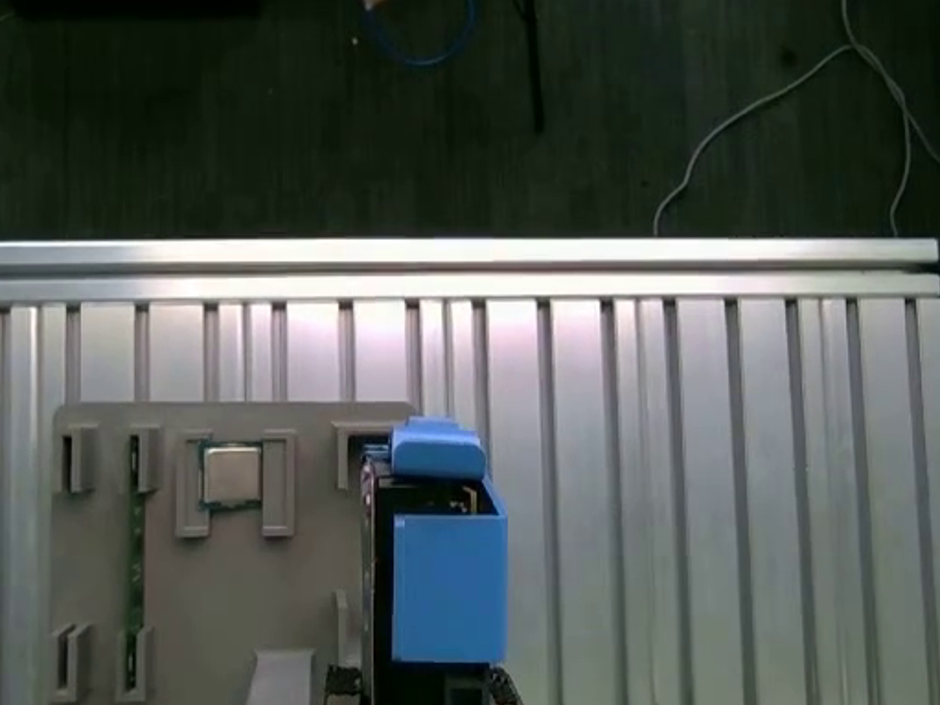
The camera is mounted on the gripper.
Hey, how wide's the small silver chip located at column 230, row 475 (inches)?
1.3 inches

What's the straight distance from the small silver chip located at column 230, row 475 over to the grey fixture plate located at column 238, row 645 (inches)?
3.8 inches

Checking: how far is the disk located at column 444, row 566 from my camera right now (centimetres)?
12.5 centimetres

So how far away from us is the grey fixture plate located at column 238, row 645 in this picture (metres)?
0.408 metres

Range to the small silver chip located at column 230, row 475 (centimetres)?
40.3 centimetres

